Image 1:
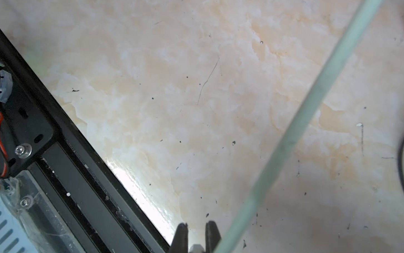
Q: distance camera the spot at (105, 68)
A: 22.8 centimeters
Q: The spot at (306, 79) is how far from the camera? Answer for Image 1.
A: 22.9 centimeters
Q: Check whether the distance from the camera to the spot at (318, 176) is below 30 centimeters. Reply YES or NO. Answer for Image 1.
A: YES
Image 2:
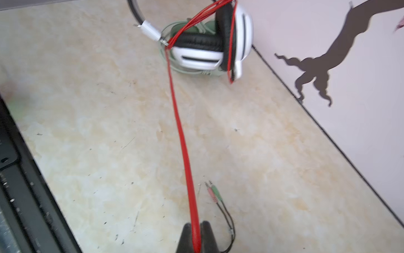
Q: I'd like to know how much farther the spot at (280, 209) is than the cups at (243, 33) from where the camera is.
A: 16.6 centimeters
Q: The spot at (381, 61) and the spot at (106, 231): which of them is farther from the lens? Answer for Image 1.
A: the spot at (381, 61)
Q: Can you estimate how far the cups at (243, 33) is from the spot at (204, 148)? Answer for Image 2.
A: 25.7 centimeters
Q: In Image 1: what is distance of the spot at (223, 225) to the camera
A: 19.5 centimeters
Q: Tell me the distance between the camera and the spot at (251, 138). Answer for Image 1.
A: 21.3 centimeters
